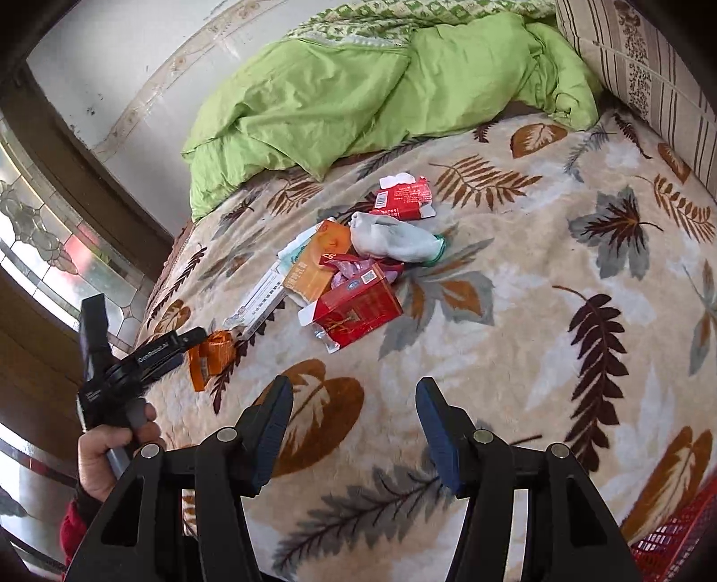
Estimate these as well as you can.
Say the depth of the spot at (x=485, y=453). Roughly is fine.

7 centimeters

How long would a straight line from the green quilt near (x=358, y=98) to the spot at (x=201, y=277) be? Roughly is fine.

47 centimeters

camera to the spot at (x=326, y=408) distance pls
Roughly is fine.

24 centimeters

How far apart are the spot at (x=250, y=262) and the spot at (x=181, y=241) in real space, point to point? Roughly is fine.

46 centimeters

So how far away from us is the green quilt near (x=358, y=98) in this picture? Roughly is fine.

41 centimeters

The spot at (x=181, y=241) vs the spot at (x=429, y=224), which is nearer the lens?

the spot at (x=429, y=224)

Given the spot at (x=201, y=277) and the spot at (x=553, y=135), return the one farther from the camera.

the spot at (x=201, y=277)

How much distance lies between the spot at (x=326, y=408) and the spot at (x=429, y=224), point to point? Roughly is fine.

24 centimeters

